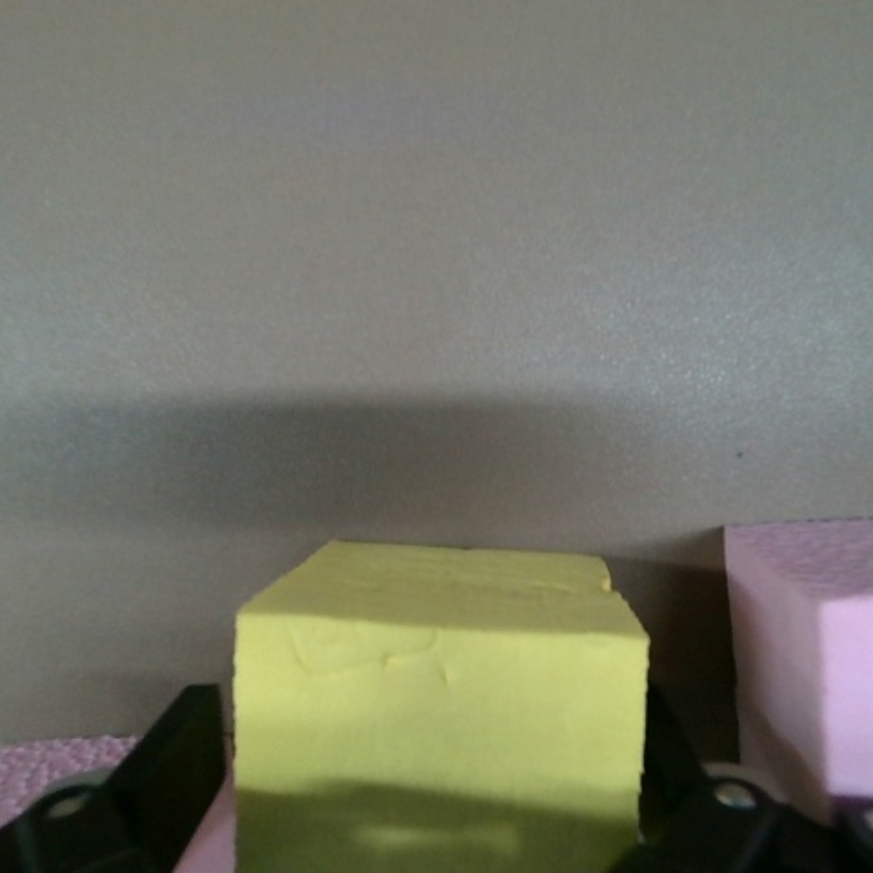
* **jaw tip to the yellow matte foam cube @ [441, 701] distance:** 2.6 inches
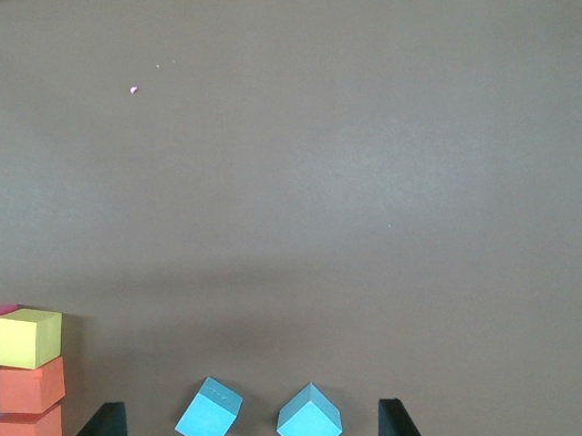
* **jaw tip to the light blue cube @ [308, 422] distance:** 16.4 inches
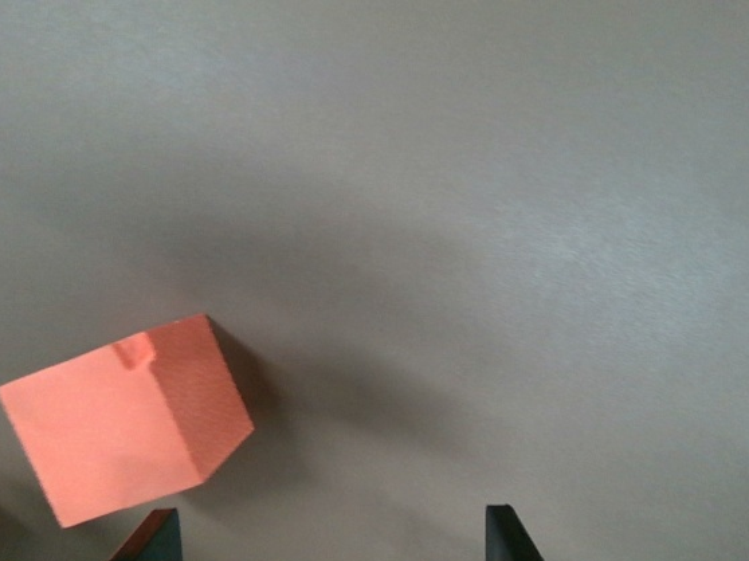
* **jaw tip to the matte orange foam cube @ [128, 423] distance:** 3.3 inches
